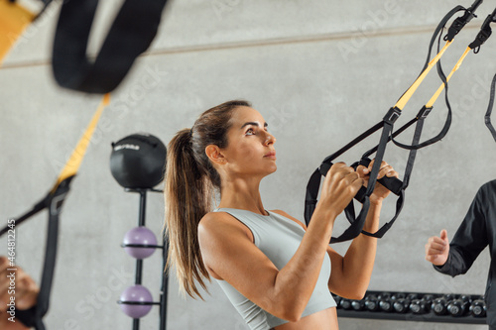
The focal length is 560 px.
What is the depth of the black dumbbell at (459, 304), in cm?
342.2
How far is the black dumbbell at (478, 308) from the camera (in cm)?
336.1
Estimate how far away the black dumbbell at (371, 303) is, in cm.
364.6
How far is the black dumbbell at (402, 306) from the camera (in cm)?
356.8
